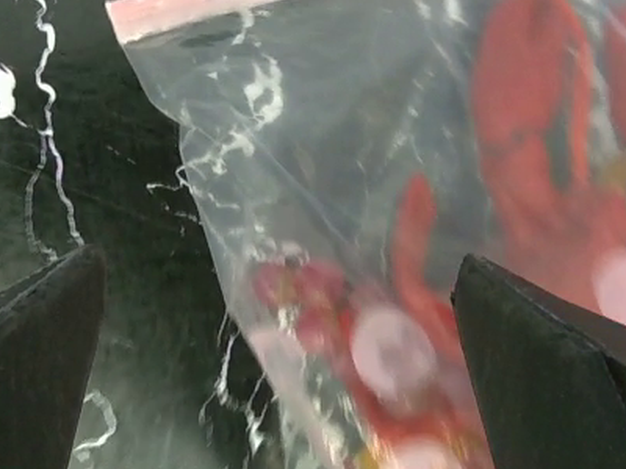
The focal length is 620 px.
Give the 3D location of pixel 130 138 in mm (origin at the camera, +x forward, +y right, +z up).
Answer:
(247, -75, 40)

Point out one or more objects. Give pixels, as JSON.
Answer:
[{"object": "red lobster", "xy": [521, 100]}]

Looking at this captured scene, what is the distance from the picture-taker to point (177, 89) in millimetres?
248

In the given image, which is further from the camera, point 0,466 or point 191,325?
point 191,325

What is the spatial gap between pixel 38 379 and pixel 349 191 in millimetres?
176

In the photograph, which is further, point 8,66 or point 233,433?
point 233,433

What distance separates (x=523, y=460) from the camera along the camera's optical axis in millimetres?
111

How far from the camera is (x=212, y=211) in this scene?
0.256 m

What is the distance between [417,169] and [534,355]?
0.174 meters

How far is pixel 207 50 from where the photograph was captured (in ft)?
0.816

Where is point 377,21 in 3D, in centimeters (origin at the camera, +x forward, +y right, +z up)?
(26.1, 2.8, 9.3)

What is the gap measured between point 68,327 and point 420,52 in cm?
19.9

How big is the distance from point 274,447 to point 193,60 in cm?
17.0

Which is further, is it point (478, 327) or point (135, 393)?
point (135, 393)

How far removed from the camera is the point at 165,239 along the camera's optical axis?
0.833ft

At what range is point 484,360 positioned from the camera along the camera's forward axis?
13.0 centimetres

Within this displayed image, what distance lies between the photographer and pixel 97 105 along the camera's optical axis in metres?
0.242

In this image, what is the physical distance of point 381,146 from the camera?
0.268 meters
